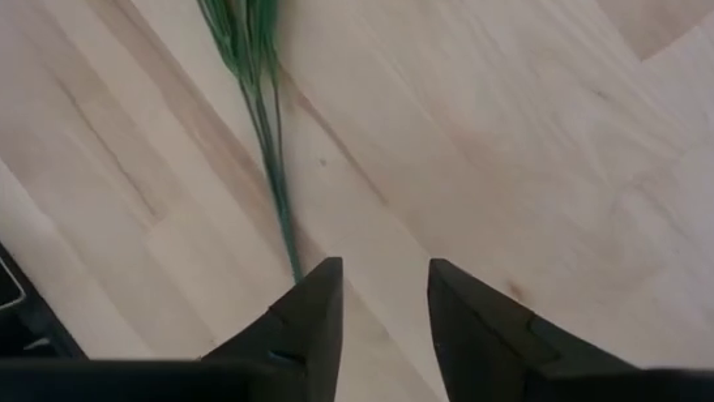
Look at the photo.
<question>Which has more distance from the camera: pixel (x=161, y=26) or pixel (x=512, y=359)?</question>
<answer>The more distant is pixel (x=161, y=26).</answer>
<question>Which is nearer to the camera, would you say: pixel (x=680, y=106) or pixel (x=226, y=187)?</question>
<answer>Closer: pixel (x=680, y=106)</answer>
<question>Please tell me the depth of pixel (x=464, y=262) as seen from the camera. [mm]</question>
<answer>It's 234 mm away.</answer>
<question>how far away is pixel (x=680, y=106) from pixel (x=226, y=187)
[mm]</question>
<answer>Roughly 242 mm.</answer>
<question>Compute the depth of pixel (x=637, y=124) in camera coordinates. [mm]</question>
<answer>Approximately 210 mm.</answer>
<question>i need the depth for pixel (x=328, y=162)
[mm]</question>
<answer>It's about 239 mm away.</answer>
